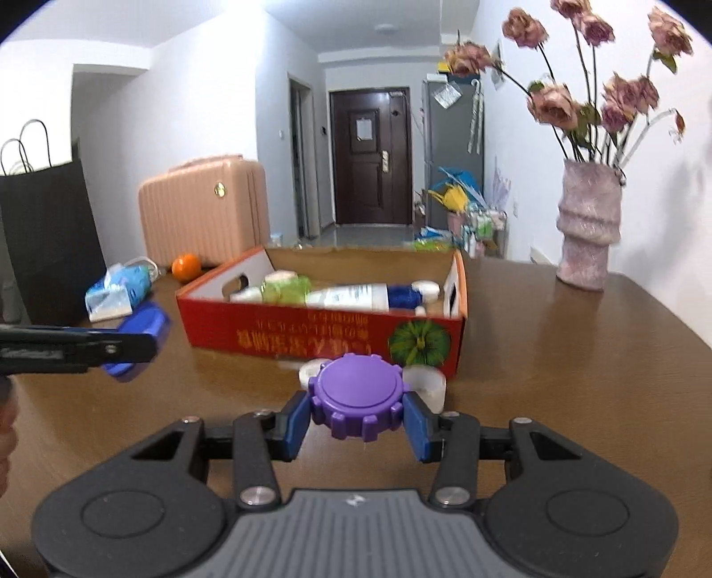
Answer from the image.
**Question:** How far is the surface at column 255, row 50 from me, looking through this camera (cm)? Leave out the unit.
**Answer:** 213

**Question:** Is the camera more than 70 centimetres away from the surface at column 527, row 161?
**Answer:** yep

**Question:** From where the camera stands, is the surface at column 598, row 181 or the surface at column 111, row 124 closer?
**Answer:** surface at column 598, row 181

